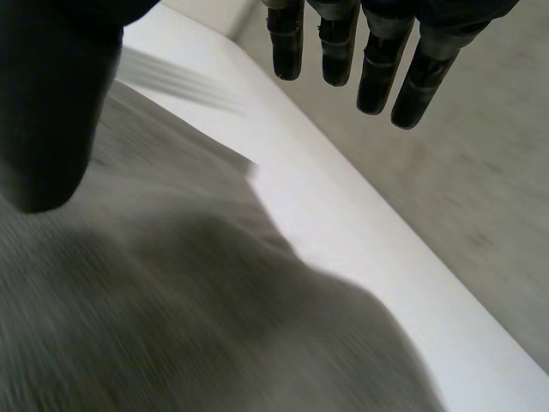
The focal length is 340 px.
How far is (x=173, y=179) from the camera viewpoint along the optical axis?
0.283 meters

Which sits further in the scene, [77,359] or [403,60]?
[403,60]

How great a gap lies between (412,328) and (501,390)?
13.6 centimetres

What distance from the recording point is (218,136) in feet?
1.290

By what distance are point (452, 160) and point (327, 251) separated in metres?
0.373

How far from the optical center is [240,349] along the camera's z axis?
0.661ft

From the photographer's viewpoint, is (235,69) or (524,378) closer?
(524,378)

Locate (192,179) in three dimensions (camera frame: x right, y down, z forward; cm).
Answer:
(-7.0, -2.1, 29.9)

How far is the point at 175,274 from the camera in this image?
0.212 m

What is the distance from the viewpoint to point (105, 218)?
0.210 m

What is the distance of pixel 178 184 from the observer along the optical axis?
28.1cm

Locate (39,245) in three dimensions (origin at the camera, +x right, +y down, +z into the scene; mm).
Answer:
(-120, 22, 173)

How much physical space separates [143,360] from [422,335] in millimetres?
297

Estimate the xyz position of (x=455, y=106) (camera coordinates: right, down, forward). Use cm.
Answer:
(32.2, -17.0, 58.6)

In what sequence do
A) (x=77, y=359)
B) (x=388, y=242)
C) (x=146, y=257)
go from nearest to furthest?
(x=77, y=359) → (x=146, y=257) → (x=388, y=242)

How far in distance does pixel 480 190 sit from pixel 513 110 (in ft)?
0.440

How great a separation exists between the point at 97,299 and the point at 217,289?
0.247ft

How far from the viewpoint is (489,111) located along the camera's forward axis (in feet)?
1.820

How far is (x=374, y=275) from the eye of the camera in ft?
1.261

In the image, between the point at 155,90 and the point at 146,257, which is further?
the point at 155,90

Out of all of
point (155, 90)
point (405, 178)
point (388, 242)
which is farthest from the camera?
point (405, 178)

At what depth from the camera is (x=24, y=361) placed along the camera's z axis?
13.8 cm

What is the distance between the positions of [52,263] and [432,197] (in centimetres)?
59.8
